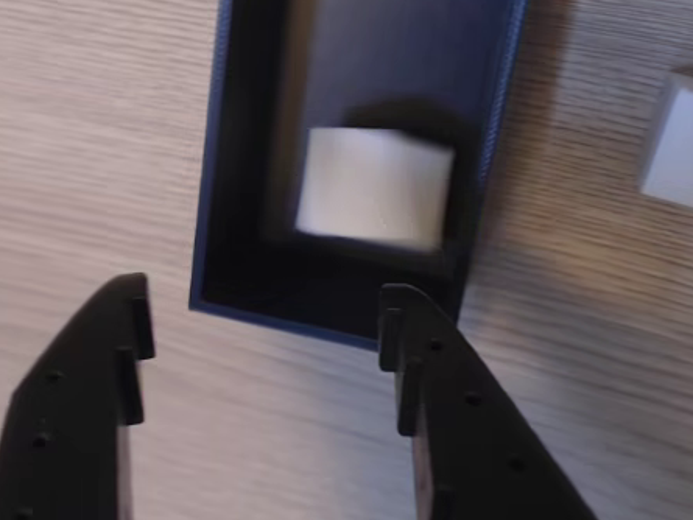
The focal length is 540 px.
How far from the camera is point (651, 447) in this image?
0.195m

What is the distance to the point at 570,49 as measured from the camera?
0.179 meters

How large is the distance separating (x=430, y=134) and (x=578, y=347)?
90mm

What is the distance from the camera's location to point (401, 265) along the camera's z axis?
0.188 metres

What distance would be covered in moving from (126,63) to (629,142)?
0.550 ft

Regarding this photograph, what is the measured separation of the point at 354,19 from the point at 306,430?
0.151m

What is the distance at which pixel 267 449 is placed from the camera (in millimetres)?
217

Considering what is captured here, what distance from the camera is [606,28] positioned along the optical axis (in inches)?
6.92

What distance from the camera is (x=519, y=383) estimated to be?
0.656ft

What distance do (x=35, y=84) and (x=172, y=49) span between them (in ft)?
0.178

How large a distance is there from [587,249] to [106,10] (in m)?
0.181

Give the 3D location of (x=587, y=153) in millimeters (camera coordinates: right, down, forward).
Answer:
(78, -35, 183)

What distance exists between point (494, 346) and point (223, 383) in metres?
0.106

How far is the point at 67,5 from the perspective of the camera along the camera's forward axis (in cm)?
18.0

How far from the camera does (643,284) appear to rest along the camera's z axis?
0.188m

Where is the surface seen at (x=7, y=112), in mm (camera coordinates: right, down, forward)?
(-125, -54, 190)

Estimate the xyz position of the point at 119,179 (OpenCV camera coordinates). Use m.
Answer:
(-0.082, -0.029, 0.189)

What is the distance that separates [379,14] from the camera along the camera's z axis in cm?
17.5
